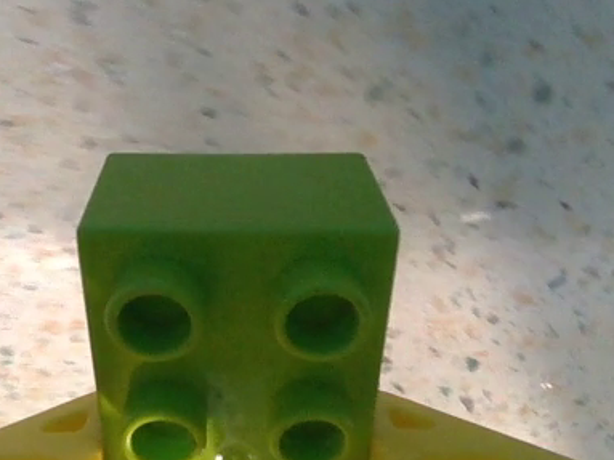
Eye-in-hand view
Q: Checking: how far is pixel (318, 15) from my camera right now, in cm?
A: 10.6
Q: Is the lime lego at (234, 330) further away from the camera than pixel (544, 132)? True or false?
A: False.
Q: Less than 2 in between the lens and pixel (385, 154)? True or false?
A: False.
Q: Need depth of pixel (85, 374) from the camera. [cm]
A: 13.6
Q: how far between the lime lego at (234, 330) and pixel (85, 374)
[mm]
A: 80
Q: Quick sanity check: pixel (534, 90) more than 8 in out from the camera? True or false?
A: False.
